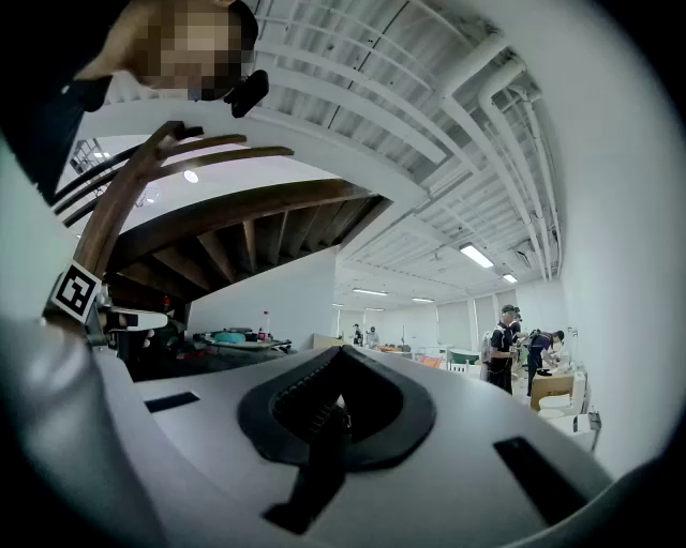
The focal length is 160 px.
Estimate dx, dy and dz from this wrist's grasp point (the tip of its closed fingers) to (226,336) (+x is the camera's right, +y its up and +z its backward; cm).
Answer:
(-64.2, -32.6, -63.5)

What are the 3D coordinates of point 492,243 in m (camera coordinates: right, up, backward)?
(2.550, 0.425, -2.207)

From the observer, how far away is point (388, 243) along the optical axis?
2.63 m

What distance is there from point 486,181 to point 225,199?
7.338 ft

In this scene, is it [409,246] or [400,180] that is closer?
[400,180]

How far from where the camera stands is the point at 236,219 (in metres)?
0.76

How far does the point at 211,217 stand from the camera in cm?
68.9

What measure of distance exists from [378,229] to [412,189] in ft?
2.21

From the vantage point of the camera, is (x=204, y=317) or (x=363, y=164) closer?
(x=363, y=164)

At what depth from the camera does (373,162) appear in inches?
41.23

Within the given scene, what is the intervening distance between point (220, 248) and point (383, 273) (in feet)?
10.35

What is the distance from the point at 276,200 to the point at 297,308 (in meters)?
1.47

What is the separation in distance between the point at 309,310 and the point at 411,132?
2107mm

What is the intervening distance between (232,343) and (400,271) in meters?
3.52

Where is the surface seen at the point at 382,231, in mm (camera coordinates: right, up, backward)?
(454, 440, -1901)

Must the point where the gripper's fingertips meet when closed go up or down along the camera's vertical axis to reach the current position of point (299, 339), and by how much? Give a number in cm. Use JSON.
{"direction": "down", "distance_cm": 86.0}

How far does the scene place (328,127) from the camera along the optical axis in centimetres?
100.7

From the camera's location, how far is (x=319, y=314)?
2.16 meters

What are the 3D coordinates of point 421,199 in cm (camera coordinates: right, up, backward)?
(70.7, 62.8, -134.0)

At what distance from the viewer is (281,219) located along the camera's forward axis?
1077 millimetres

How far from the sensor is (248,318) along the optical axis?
1.68m

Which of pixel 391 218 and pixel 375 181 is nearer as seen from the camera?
pixel 375 181

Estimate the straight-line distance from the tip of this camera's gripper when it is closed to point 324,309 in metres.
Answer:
2.19

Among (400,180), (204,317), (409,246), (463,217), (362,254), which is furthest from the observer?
(362,254)

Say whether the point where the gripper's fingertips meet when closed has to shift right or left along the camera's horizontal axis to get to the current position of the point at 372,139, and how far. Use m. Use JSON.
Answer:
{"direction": "right", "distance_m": 0.232}

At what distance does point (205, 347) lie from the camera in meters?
0.59

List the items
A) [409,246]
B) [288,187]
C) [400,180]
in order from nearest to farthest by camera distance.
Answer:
[288,187] < [400,180] < [409,246]
